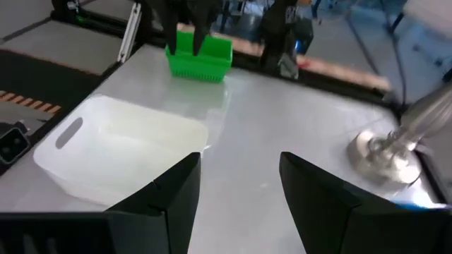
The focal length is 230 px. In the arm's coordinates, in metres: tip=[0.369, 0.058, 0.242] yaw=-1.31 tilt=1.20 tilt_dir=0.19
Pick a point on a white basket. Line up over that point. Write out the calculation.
White basket: pixel (132, 140)
Going straight down, the gripper lands: below the picture
Error right in the picture ≈ -0.139 m
Error up in the picture ≈ 0.216 m
Picture right, in the arm's axes = (cos(yaw), sin(yaw)) = (cos(-1.31), sin(-1.31)) = (0.258, -0.966)
Picture up, in the arm's axes = (-sin(yaw), cos(yaw)) = (0.966, 0.258)
Move = error right · picture right + error up · picture up = -0.139 · (0.258, -0.966) + 0.216 · (0.966, 0.258) = (0.173, 0.190) m
Target = tip + move = (0.369, 0.058) + (0.173, 0.190) = (0.542, 0.248) m
Length of the move = √(0.173² + 0.190²) = 0.257 m
Already lined up (within 0.02 m)? 0.257 ≥ 0.02, so no
